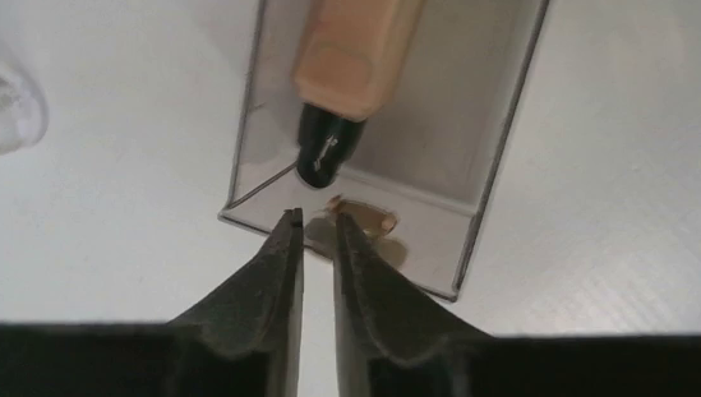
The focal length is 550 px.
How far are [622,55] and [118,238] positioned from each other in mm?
242

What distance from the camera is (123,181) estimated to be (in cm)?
26.8

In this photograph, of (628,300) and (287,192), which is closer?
(628,300)

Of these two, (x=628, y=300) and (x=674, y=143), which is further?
(x=628, y=300)

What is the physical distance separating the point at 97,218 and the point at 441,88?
188 mm

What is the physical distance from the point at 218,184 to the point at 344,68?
101 mm

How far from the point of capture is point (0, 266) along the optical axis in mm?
315

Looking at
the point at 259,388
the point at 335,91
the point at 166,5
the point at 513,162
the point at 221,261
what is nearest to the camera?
the point at 259,388

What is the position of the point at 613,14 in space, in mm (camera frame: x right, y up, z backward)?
(89, 62, -185)

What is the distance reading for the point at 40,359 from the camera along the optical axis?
3.3 centimetres

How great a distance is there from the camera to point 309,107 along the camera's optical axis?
0.651ft

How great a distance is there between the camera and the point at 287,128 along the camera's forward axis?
0.233 m

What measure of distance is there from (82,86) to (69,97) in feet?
0.036

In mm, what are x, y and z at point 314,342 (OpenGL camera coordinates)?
(-17, -67, -262)

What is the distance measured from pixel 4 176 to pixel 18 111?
0.055 metres

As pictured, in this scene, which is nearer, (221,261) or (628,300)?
(628,300)

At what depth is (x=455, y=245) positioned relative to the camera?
227mm

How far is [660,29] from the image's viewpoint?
0.183 meters

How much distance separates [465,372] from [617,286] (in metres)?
0.201

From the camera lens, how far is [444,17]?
0.201 m

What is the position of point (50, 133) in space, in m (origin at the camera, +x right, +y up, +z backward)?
(-0.155, 0.034, -0.274)

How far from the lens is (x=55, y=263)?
0.985 ft

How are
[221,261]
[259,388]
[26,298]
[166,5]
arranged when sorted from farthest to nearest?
[26,298]
[221,261]
[166,5]
[259,388]
